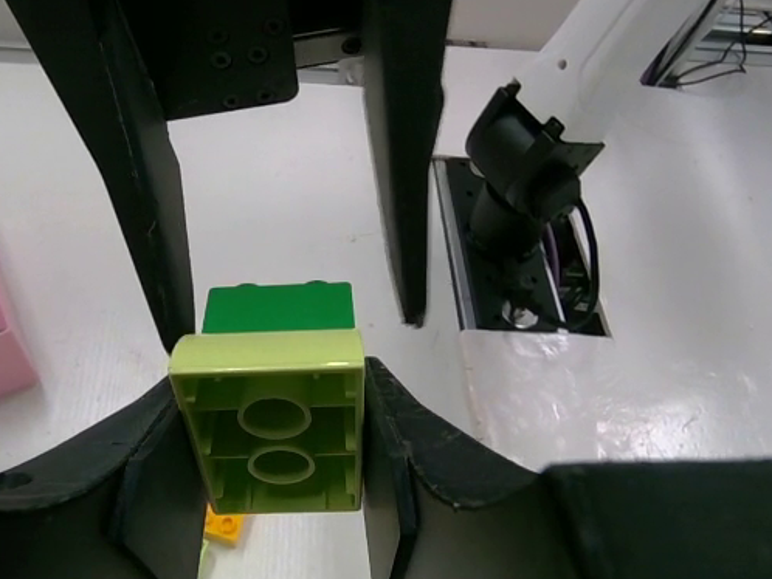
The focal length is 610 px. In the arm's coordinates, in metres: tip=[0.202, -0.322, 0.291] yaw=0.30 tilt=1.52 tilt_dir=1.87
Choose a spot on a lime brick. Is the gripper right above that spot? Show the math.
Lime brick: at (267, 424)
Going straight down, the gripper lands at: (282, 367)
Offset right in the picture ≈ -0.003 m
Offset up in the picture ≈ -0.024 m
Picture right, in the arm's axes = (cos(yaw), sin(yaw)) = (cos(0.30), sin(0.30)) = (0.955, 0.296)
Picture up, in the arm's axes = (-sin(yaw), cos(yaw)) = (-0.296, 0.955)
Move = offset right · picture right + offset up · picture up = -0.003 · (0.955, 0.296) + (-0.024) · (-0.296, 0.955) = (0.004, -0.024) m
New position = tip + move = (0.202, -0.322) + (0.004, -0.024) = (0.206, -0.346) m
Distance to move = √(0.004² + (-0.024)²) = 0.024 m
Lined up (within 0.02 m)? 0.024 ≥ 0.02, so no
